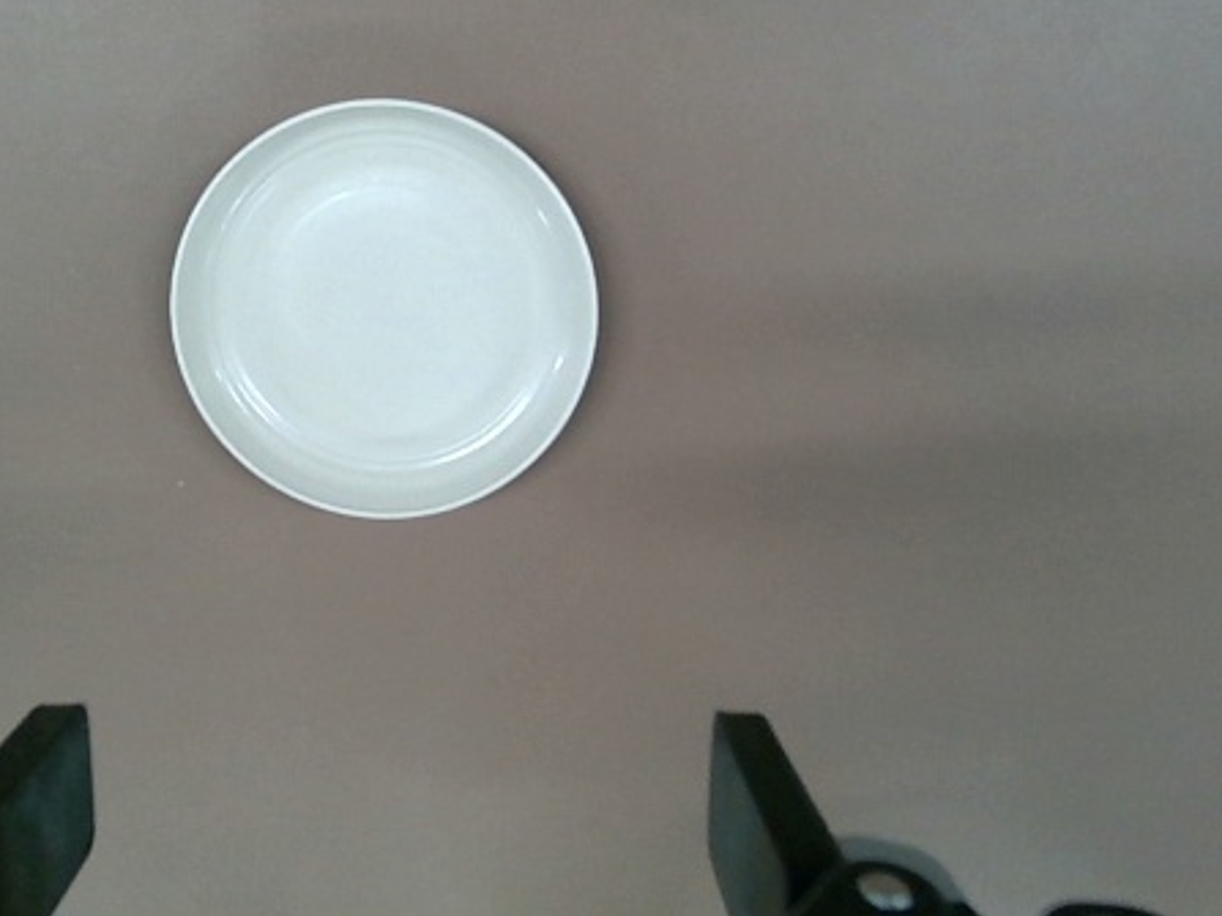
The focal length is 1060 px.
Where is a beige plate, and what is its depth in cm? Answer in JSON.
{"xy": [384, 307], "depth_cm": 51.2}
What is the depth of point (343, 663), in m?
0.560
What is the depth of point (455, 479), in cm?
52.1
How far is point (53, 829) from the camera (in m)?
0.136
